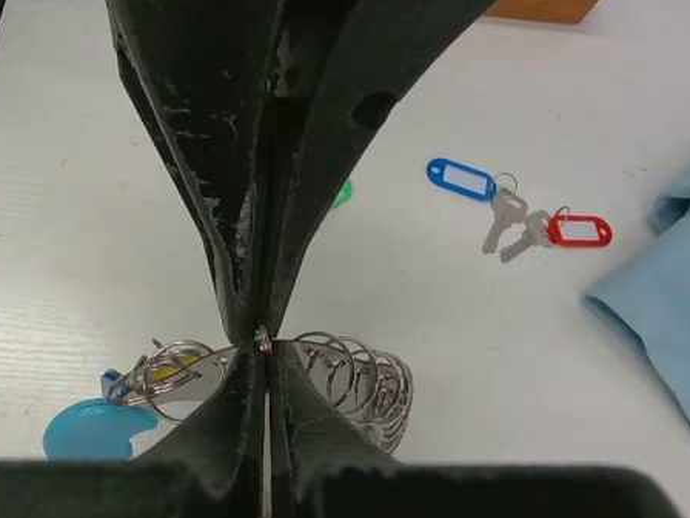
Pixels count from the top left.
<question>In a mirror-image copy of this photo, is the blue-tagged key at (456, 178) to the right or left of the red-tagged key at (570, 228)?
1) left
2) right</question>
<answer>2</answer>
<question>If this image were split down the middle into two tiles, which tile would hold the blue-tagged key at (456, 178), left or right?
1) right
2) left</question>
<answer>1</answer>
<question>Would the light-blue cloth at (689, 304) have to move leftward in the picture to reach its centre?
1) yes
2) no</question>
<answer>1</answer>
<question>Would someone who claims the red-tagged key at (570, 228) lies left of the image centre be mistaken?
1) yes
2) no</question>
<answer>1</answer>
